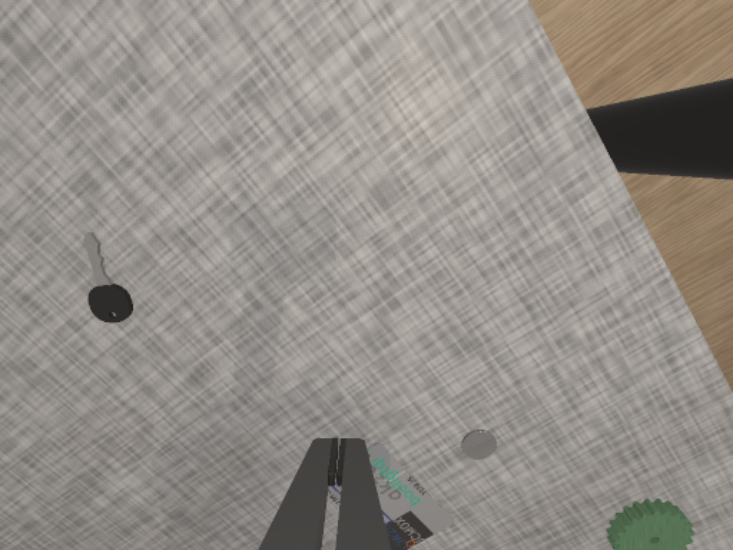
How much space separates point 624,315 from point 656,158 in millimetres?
284

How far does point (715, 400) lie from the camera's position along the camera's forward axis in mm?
226

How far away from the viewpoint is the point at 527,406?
22.8cm

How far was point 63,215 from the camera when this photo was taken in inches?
7.61

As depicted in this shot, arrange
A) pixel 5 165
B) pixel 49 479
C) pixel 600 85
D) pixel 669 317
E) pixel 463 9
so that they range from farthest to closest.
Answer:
pixel 600 85 → pixel 49 479 → pixel 669 317 → pixel 5 165 → pixel 463 9

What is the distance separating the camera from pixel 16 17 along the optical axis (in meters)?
0.17

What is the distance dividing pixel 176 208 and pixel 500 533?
0.970 feet

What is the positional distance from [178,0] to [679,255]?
1.09m

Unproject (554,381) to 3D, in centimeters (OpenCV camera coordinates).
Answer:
(11.3, 6.4, 22.2)

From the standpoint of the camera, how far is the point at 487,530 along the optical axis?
10.19 inches

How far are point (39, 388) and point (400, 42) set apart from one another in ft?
0.93

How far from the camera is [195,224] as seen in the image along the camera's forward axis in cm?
19.4

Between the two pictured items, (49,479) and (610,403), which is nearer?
(610,403)

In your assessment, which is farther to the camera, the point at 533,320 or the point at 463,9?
the point at 533,320

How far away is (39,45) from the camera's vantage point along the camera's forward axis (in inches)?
6.68

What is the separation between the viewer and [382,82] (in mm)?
174

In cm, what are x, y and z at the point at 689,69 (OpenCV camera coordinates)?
(65.8, -41.9, 75.7)
